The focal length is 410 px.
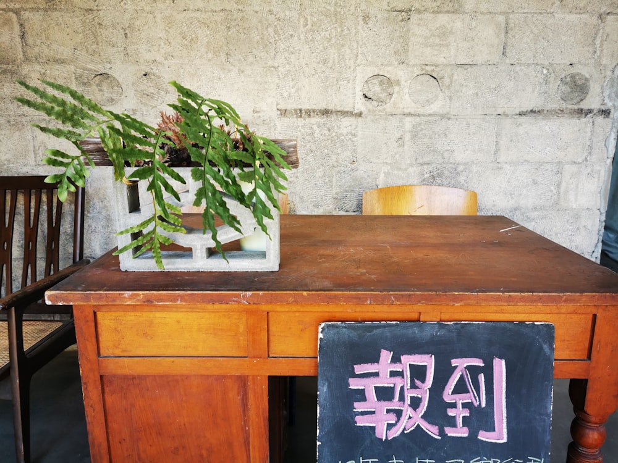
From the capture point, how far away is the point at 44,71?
2.20 m

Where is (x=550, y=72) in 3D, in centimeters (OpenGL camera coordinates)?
(133, 88, -224)

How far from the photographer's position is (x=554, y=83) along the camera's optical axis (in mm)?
2256

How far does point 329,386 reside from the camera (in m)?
0.93

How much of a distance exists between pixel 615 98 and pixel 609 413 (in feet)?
6.66

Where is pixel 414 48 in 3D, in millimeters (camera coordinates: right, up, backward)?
(570, 991, -2201)

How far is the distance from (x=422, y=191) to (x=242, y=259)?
49.5 inches

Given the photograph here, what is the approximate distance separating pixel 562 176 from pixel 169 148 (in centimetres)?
230

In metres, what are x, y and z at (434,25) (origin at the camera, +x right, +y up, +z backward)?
(0.67, 1.11, -2.18)

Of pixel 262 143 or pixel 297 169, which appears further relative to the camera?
pixel 297 169

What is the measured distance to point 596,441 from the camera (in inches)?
38.4

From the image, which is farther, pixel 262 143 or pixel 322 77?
pixel 322 77

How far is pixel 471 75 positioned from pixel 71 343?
2308mm

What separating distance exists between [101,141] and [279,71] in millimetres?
1571

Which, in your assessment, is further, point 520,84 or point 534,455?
point 520,84

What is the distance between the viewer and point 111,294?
86cm

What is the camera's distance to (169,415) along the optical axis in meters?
0.94

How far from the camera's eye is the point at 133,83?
2219 millimetres

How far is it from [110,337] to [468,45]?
2221 mm

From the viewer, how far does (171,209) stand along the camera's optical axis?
2.80 ft

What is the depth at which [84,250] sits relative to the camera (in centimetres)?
239
